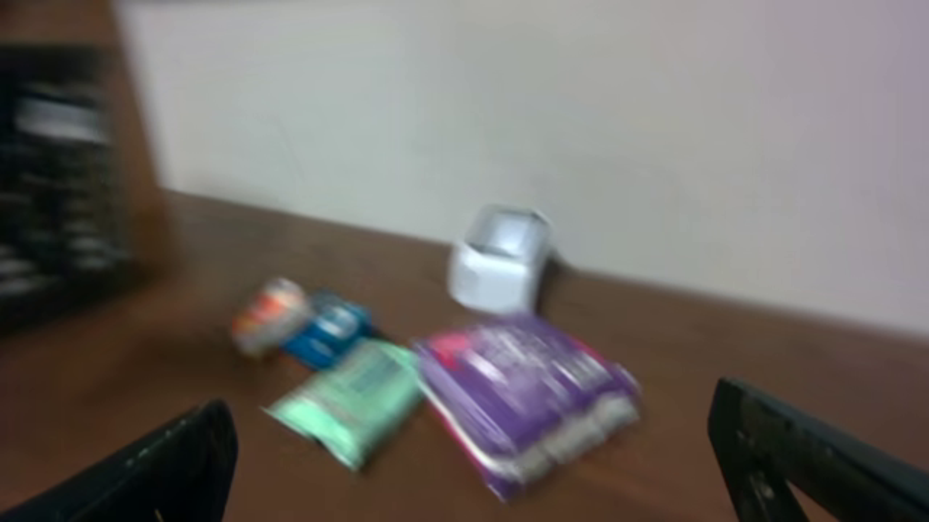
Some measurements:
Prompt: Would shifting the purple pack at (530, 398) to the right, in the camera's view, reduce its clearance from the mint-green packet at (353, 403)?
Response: no

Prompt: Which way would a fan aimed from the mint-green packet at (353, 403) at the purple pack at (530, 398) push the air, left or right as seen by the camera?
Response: right

